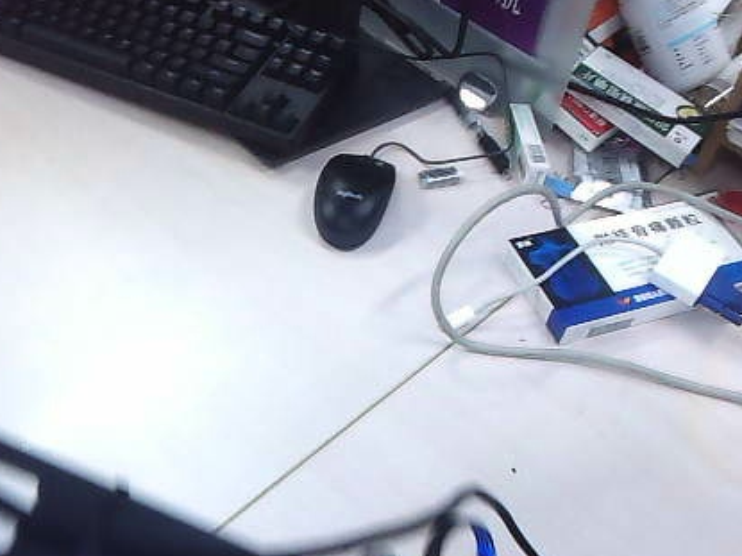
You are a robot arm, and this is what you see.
- Would the black mouse near (354, 185) make it through a 2.5 centimeters-wide passage?
- no
- How far is the blue-and-white box near (601, 292) from me, looking through this camera?
- It's roughly 62.1 centimeters from the lens.
- How far is the black mouse near (354, 185) from me, looking through this camera?
- About 65.3 centimeters.
